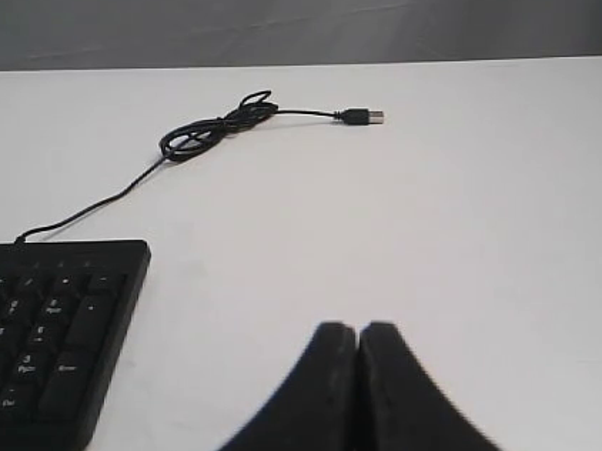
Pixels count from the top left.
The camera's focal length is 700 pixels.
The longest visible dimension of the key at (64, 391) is 3.3cm.
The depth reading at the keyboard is 33.9cm.
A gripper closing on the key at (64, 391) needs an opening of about 1.8cm.
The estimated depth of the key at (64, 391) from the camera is 31.1cm.
